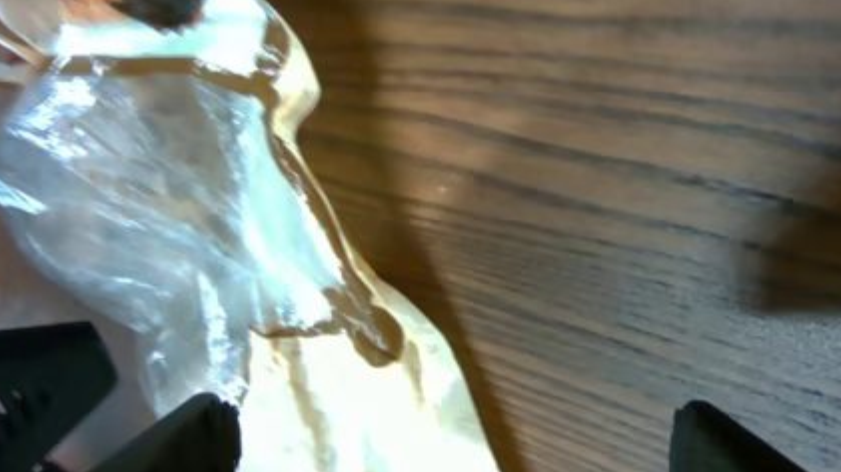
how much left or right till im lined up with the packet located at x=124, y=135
Roughly 2.6 inches to the left for the packet located at x=124, y=135.
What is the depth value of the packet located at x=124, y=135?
The depth is 4.9 inches.
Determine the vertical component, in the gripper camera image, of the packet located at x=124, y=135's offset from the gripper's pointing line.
Target offset 1.2 inches up.
